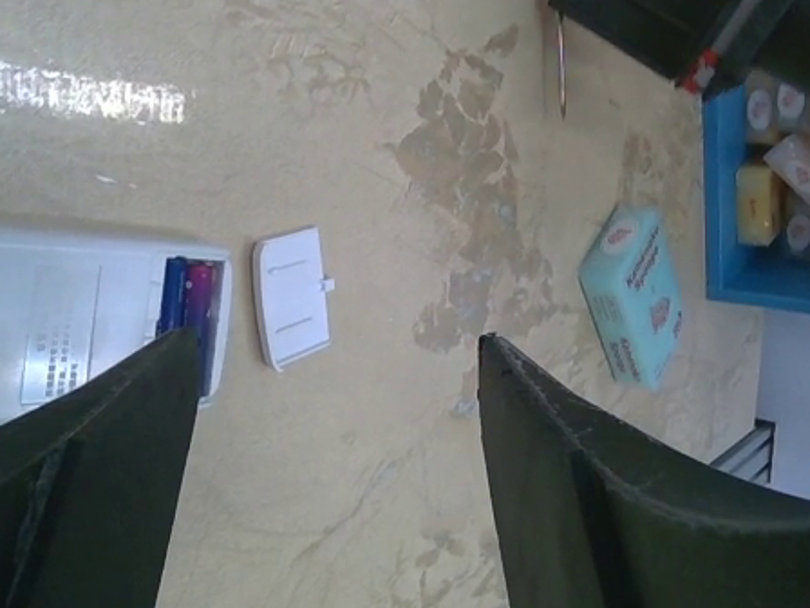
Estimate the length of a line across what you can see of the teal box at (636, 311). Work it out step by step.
Real span ≈ 12.3 cm
Edges: (612, 214), (655, 387)
Span in the image = √((655 - 612)² + (387 - 214)²) = 178 px
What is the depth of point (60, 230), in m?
0.195
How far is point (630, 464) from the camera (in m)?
0.081
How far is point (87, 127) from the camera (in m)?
0.209
